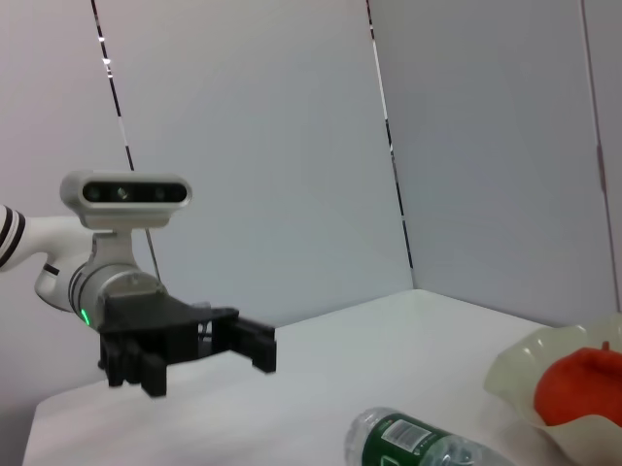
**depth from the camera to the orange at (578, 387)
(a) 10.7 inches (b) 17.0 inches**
b

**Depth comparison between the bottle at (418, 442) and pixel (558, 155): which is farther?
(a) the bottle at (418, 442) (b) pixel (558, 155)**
b

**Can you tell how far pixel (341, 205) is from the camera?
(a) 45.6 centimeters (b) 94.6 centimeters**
b

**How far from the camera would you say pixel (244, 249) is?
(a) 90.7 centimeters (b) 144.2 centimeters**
a

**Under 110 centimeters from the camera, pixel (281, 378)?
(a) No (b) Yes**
b

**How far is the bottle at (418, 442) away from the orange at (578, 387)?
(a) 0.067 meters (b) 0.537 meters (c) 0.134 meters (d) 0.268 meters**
c

